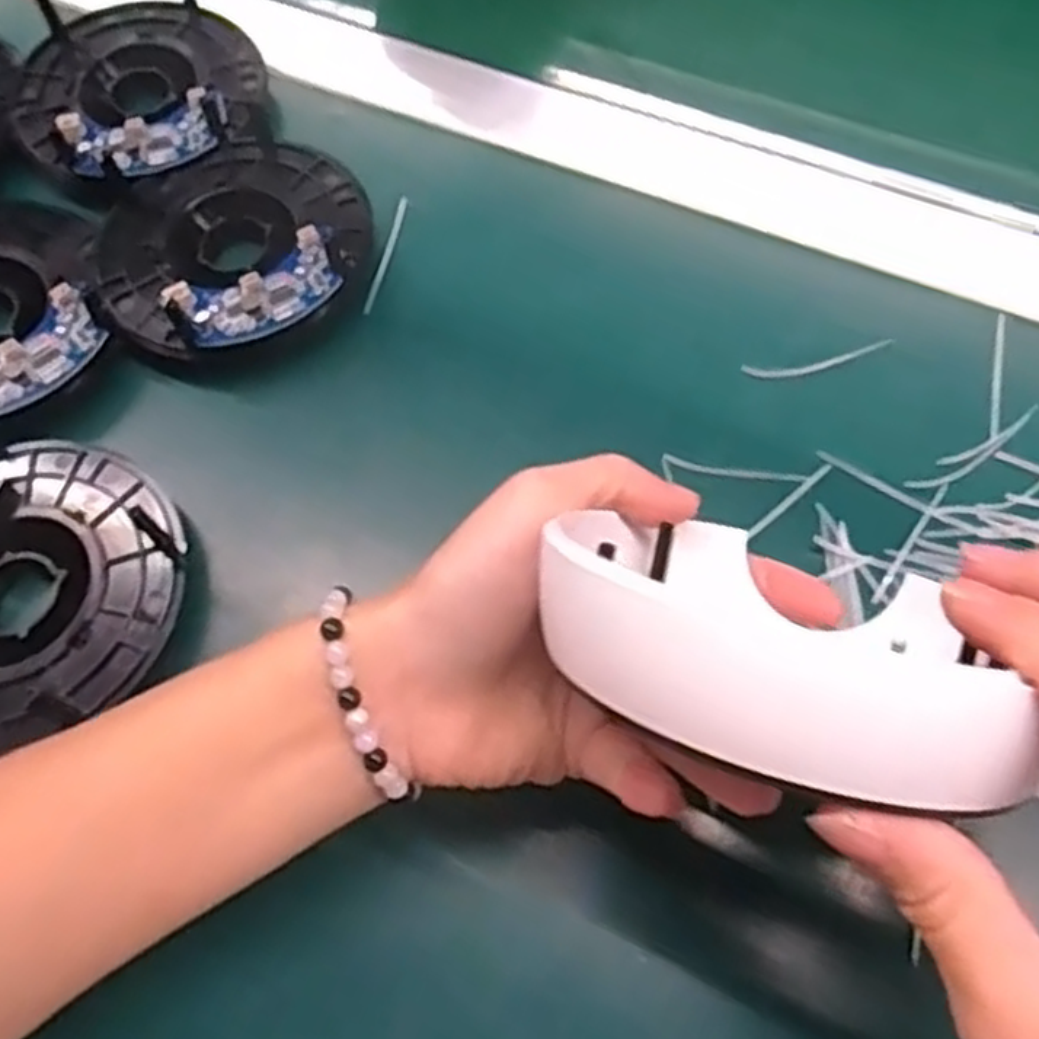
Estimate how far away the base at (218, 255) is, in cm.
37.4
